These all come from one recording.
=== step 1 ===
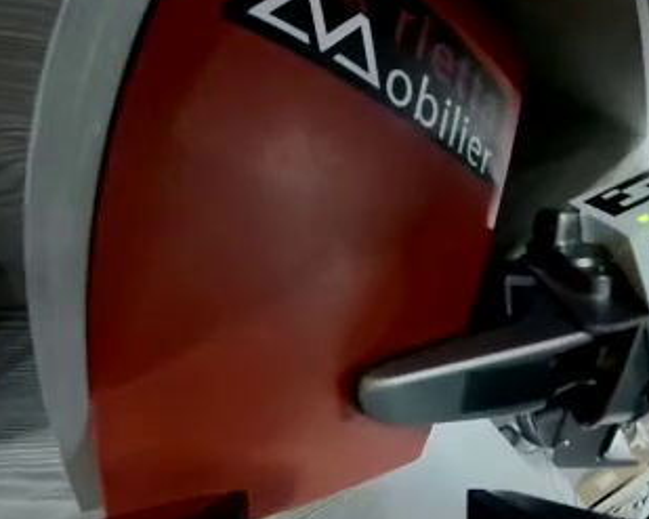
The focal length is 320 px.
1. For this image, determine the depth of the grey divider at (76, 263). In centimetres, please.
5.7 cm
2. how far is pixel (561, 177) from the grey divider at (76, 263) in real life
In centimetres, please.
26.8 cm
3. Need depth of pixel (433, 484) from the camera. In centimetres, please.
17.2 cm
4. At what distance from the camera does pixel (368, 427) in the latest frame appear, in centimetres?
12.7 cm
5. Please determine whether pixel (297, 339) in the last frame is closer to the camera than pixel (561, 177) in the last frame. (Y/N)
Y
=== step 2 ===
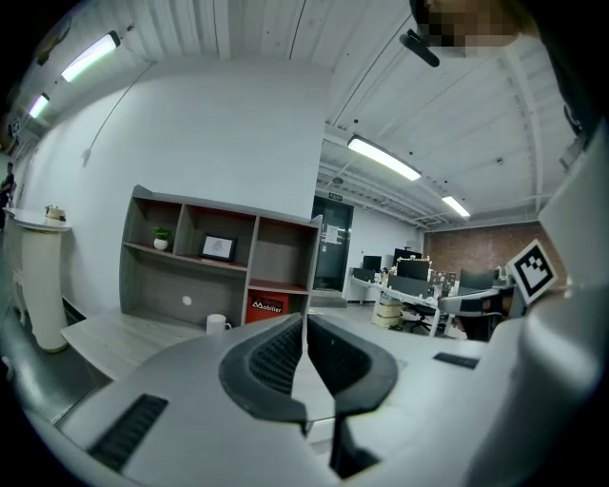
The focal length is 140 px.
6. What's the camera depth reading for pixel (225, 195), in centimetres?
63.8 cm
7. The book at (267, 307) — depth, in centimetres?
58.2 cm
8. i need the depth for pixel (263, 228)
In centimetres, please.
66.5 cm
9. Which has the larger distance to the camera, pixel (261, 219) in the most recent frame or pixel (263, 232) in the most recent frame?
Pixel (263, 232) in the most recent frame
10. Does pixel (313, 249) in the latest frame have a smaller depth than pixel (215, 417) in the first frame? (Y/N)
N
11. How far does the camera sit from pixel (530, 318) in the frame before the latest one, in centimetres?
11.4 cm
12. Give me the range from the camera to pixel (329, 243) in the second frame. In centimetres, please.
379.7 cm
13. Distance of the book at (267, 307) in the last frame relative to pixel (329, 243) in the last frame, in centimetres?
333.7 cm
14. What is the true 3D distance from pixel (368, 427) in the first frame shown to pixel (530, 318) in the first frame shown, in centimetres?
8.6 cm
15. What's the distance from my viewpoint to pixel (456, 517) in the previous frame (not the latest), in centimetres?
15.1 cm
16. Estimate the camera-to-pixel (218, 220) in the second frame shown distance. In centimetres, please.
61.8 cm
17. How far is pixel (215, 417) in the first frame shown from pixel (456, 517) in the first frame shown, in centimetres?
18.2 cm
